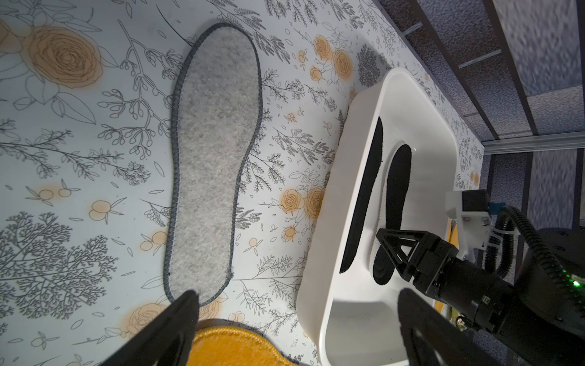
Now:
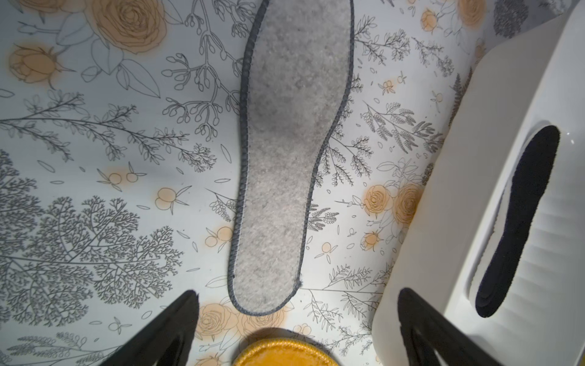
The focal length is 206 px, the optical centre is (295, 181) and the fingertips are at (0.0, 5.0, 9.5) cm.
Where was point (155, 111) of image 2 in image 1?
[90, 135]
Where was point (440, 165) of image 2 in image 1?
[334, 173]
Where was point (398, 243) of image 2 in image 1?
[311, 233]
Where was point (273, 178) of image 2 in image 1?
[202, 187]
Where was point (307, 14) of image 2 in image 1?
[224, 66]
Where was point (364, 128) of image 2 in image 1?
[276, 147]
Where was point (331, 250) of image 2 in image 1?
[257, 244]
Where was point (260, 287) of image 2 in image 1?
[194, 281]
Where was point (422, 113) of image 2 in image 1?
[318, 136]
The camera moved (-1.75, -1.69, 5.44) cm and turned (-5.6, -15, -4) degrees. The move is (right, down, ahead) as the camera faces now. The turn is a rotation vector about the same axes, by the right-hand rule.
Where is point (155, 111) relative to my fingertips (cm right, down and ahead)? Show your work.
Same point in image 1: (90, 135)
Lens distortion: small
Corrected for the turn = (90, 135) rotated by (5.6, 15, 4) degrees = (177, 114)
Disparity in x = 177 - 155 = 22 px
Pixels from centre = 177 - 295 = -118 px
Depth = (focal length × move right - pixels from centre × move ahead) / disparity = (206 × (-1.75) - (-118) × 5.44) / 22 = (-360.5 - (-641.92)) / 22 = 281.42 / 22 = 12.8 cm
Right of the camera ≈ -8.7 cm
Down from the camera ≈ -4.1 cm
From the fingertips = (right, down, depth) - fingertips = (-8.7, -4.1, 12.8) - (0.0, 5.0, 9.5) = (-8.7, -9.1, 3.3) cm
Between the fingers? no
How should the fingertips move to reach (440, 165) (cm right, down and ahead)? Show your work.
Same point in image 1: (334, 173)
Lens distortion: small
Corrected for the turn = (334, 173) rotated by (5.6, 15, 4) degrees = (396, 156)
Disparity in x = 396 - 440 = -44 px
Pixels from centre = 396 - 295 = 101 px
Depth = (focal length × move right - pixels from centre × move ahead) / disparity = (206 × (-1.75) - 101 × 5.44) / (-44) = (-360.5 - 549.44) / (-44) = -909.94 / (-44) = 20.7 cm
Right of the camera = (x - centre x) × depth / focal length = (440 - 295) × 20.7 / 206 = 14.6 cm
Down from the camera = (y - centre y) × depth / focal length = (165 - 181) × 20.7 / 206 = -1.6 cm
From the fingertips = (right, down, depth) - fingertips = (14.6, -1.6, 20.7) - (0.0, 5.0, 9.5) = (14.6, -6.6, 11.2) cm
Between the fingers? no
